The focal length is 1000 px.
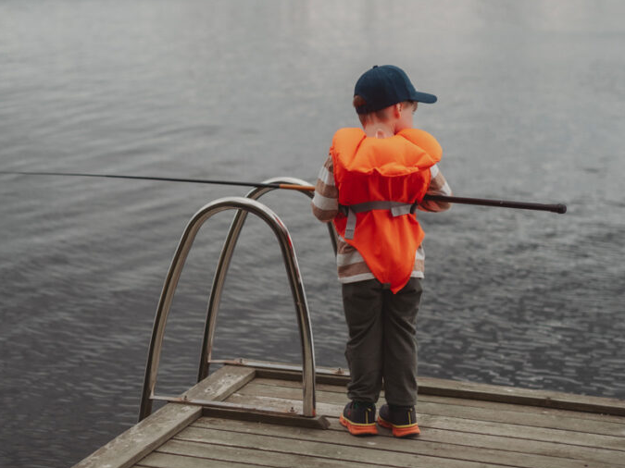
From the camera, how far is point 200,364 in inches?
195

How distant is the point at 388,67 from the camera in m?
3.88

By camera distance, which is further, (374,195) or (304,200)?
(304,200)

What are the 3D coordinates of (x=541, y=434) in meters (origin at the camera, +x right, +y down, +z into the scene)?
(0.92, 0.81, 4.09)

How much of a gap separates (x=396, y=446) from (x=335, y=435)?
0.26 meters

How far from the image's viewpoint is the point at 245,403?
4.43 meters

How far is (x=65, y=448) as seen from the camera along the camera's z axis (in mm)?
6011

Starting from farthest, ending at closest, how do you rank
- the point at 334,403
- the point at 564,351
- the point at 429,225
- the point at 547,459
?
1. the point at 429,225
2. the point at 564,351
3. the point at 334,403
4. the point at 547,459

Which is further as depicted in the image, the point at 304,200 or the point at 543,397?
the point at 304,200

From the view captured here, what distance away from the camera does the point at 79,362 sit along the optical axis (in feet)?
23.7

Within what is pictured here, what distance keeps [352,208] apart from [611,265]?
19.0 feet

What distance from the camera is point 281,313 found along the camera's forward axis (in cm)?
819

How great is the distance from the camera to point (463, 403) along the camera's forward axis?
4471mm

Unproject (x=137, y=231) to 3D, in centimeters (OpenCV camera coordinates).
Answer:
(-181, -2, 1040)

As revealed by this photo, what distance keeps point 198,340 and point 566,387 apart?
8.95ft

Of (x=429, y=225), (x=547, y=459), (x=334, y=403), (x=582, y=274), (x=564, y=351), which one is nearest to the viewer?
(x=547, y=459)

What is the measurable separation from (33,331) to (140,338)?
0.87 metres

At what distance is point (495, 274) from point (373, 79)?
5.31 meters

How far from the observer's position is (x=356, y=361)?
4.08 m

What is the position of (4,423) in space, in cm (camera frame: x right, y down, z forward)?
(-193, 118, 633)

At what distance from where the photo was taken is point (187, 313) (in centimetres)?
820

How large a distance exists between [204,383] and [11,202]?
7711 millimetres

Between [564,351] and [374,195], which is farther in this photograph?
[564,351]
